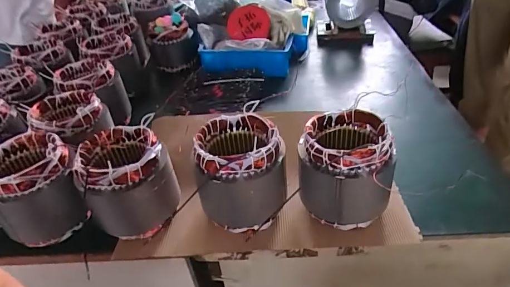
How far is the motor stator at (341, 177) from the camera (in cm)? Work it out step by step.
Opposite edges: (347, 109), (347, 230)
Physical size ≈ 20.9 cm
Apparent size = 230 - 109 = 121 px
Focal length ≈ 360 px
Depth = focal length · physical size / apparent size = 360 · 20.9 / 121 = 62.2 cm
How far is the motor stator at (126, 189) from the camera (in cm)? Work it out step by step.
Opposite edges: (126, 126), (126, 239)
Physical size ≈ 20.2 cm
Apparent size = 239 - 126 = 113 px
Depth = focal length · physical size / apparent size = 360 · 20.2 / 113 = 64.4 cm
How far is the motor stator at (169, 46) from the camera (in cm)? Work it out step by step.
Opposite edges: (174, 12), (173, 72)
Physical size ≈ 19.5 cm
Apparent size = √((174 - 173)² + (72 - 12)²) = 60 px
Depth = focal length · physical size / apparent size = 360 · 19.5 / 60 = 117.0 cm
